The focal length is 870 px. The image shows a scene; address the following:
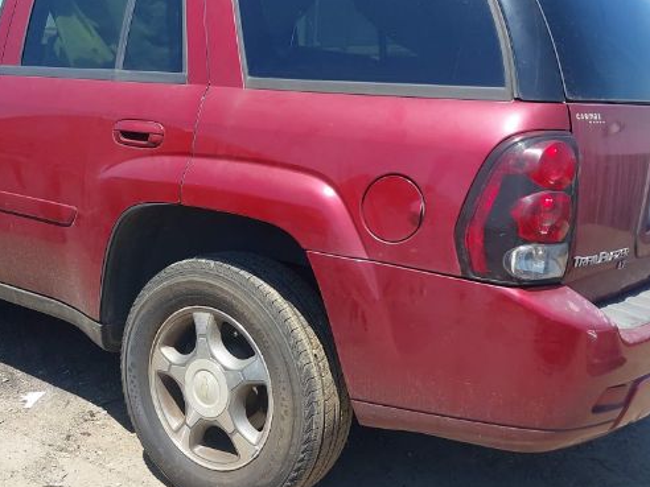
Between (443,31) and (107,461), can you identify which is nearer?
(443,31)

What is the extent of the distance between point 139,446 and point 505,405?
1.56 meters

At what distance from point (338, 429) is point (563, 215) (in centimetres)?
95

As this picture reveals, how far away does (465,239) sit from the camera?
2337mm

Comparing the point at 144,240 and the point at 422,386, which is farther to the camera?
the point at 144,240

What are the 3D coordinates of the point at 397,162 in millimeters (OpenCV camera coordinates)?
(195, -221, 2405)

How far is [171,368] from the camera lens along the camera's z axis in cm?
298

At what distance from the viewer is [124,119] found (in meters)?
2.93

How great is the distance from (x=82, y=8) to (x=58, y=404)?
1.65 m

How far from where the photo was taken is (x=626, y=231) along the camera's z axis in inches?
104

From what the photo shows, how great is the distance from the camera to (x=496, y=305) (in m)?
2.33

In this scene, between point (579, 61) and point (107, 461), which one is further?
point (107, 461)

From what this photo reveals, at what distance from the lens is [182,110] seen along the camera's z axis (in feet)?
9.22

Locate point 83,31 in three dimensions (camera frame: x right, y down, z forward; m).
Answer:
(-0.92, -0.81, 3.22)

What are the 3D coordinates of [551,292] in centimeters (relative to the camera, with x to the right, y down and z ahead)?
(59, 13, 237)

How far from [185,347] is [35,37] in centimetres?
138

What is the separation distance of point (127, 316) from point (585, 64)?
179 centimetres

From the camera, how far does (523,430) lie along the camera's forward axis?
245 cm

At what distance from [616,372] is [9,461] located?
6.94 ft

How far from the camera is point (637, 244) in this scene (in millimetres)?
2720

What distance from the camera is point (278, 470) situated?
2724 millimetres
